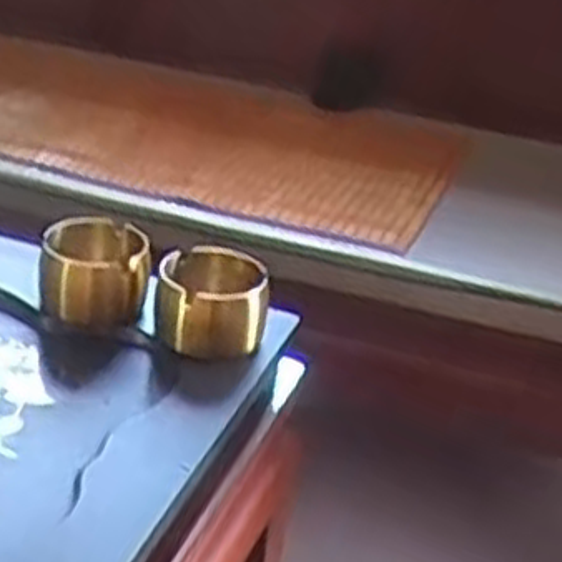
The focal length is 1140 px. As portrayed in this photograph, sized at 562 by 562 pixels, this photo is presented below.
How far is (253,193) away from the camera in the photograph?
141.8 centimetres

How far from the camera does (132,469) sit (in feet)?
2.18

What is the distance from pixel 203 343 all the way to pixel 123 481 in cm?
14.2

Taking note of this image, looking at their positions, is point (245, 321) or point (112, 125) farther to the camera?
point (112, 125)

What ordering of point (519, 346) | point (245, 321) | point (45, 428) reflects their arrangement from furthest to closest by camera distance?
1. point (519, 346)
2. point (245, 321)
3. point (45, 428)

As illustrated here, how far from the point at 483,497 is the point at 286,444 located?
498 mm

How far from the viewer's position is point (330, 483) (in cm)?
139.3

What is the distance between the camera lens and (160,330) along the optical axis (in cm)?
78.6

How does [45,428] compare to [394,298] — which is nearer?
[45,428]

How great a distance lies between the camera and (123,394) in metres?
0.74

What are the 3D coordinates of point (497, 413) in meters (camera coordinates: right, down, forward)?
(0.246, 0.150, 1.315)

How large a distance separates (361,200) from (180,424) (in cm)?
70.6

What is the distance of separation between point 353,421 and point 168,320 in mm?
625

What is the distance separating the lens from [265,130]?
1569mm

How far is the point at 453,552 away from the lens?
139.6 cm

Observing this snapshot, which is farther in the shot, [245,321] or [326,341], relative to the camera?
[326,341]

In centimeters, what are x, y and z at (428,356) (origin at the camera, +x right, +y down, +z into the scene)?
(16.8, 8.7, 132.3)

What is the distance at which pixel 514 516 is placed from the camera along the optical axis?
1.36 meters

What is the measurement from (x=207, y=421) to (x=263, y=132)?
0.91m

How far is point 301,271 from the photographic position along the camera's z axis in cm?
134.8

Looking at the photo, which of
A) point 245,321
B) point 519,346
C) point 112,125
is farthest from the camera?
point 112,125

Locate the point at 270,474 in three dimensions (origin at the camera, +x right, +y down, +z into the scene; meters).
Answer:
(-0.009, 0.153, 0.903)

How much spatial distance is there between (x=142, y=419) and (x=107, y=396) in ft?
0.13
